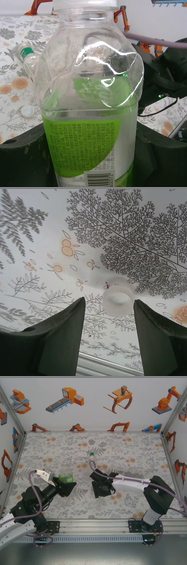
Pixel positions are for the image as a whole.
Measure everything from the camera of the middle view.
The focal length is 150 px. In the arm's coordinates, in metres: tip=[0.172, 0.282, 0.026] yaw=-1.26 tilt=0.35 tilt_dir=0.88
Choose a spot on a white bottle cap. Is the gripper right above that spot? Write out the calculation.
White bottle cap: at (118, 300)
Going straight down, the gripper lands at: (112, 291)
Error right in the picture ≈ 0.006 m
Error up in the picture ≈ -0.010 m
Picture right, in the arm's axes = (cos(yaw), sin(yaw)) = (cos(-1.26), sin(-1.26)) = (0.306, -0.952)
Picture up, in the arm's axes = (-sin(yaw), cos(yaw)) = (0.952, 0.306)
Move = error right × picture right + error up × picture up = 0.006 × (0.306, -0.952) + (-0.010) × (0.952, 0.306) = (-0.008, -0.009) m
Target = tip + move = (0.172, 0.282) + (-0.008, -0.009) = (0.164, 0.273) m
Length of the move = √((-0.008)² + (-0.009)²) = 0.012 m
Lined up (within 0.02 m)? 0.012 < 0.02, so yes
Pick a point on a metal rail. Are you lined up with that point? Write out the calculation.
Metal rail: at (102, 364)
Going straight down, the gripper lands at: (112, 291)
Error right in the picture ≈ -0.016 m
Error up in the picture ≈ -0.151 m
Picture right, in the arm's axes = (cos(yaw), sin(yaw)) = (cos(-1.26), sin(-1.26)) = (0.306, -0.952)
Picture up, in the arm's axes = (-sin(yaw), cos(yaw)) = (0.952, 0.306)
Move = error right × picture right + error up × picture up = -0.016 × (0.306, -0.952) + (-0.151) × (0.952, 0.306) = (-0.149, -0.031) m
Target = tip + move = (0.172, 0.282) + (-0.149, -0.031) = (0.023, 0.251) m
Length of the move = √((-0.149)² + (-0.031)²) = 0.152 m
Lined up (within 0.02 m)? 0.152 ≥ 0.02, so no
